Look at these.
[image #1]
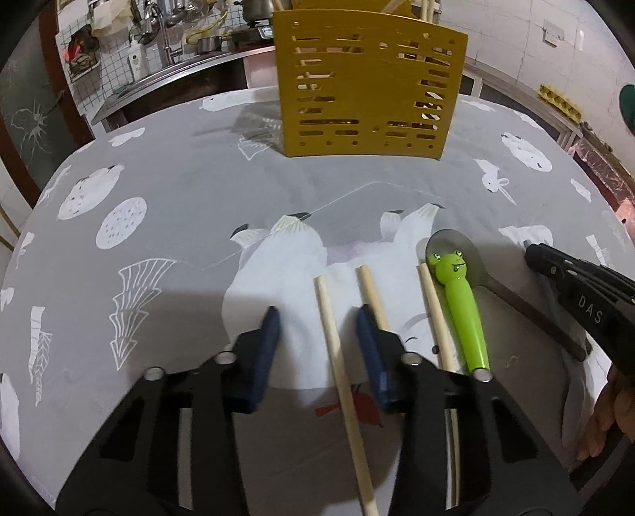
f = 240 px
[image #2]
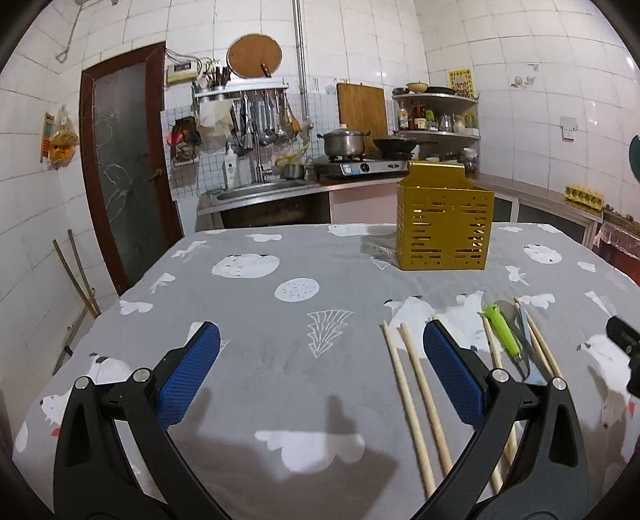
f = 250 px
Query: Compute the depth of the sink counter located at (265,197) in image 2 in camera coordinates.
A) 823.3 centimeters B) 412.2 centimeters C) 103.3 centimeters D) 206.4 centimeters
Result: C
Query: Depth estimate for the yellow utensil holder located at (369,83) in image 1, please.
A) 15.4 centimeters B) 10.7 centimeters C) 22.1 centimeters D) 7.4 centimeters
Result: A
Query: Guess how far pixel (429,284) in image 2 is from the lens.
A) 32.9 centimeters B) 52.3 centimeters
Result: A
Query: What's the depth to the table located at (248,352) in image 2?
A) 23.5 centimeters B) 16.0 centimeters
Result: A
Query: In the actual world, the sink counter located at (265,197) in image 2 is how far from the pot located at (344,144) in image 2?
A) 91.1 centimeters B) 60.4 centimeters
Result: B
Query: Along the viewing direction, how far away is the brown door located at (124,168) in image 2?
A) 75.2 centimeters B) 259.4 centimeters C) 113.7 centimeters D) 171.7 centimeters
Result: C
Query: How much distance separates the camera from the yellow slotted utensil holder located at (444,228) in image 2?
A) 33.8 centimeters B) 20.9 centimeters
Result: A
